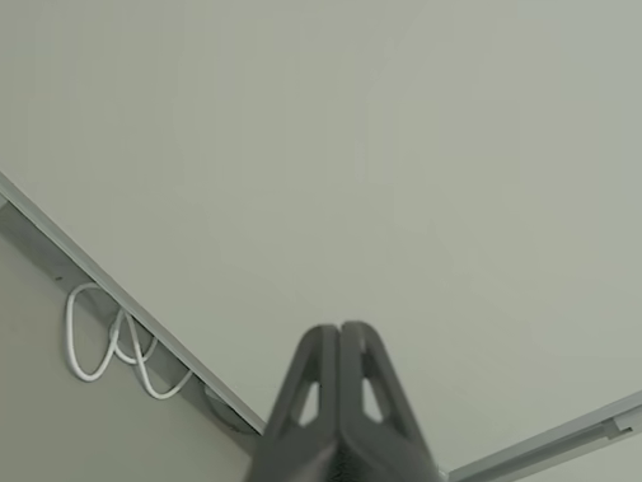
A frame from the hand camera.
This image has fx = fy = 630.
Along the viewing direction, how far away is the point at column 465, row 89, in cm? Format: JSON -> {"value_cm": 64.0}
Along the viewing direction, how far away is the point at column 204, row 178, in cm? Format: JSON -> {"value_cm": 70.6}
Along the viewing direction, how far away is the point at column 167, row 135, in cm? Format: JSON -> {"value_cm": 68.5}
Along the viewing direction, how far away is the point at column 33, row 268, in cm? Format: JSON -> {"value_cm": 79.0}
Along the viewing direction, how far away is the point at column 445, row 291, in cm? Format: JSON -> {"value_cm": 75.0}
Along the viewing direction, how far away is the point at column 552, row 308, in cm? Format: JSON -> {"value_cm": 75.2}
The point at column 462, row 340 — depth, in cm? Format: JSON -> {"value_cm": 78.3}
